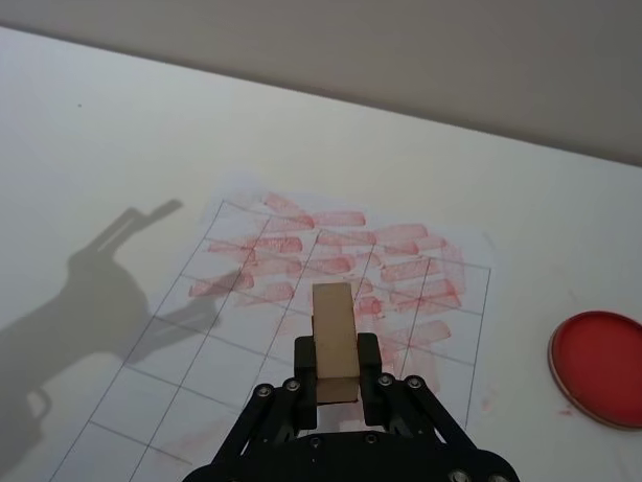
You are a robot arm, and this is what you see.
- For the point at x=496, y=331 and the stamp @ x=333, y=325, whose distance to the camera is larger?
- The point at x=496, y=331.
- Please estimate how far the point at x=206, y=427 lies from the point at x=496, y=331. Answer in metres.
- Around 0.179 m.
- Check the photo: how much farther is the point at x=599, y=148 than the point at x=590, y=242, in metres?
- Around 0.060 m.
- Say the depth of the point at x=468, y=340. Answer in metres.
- Around 0.247 m.
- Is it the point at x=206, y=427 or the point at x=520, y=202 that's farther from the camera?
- The point at x=520, y=202.
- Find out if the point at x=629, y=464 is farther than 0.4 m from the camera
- No.
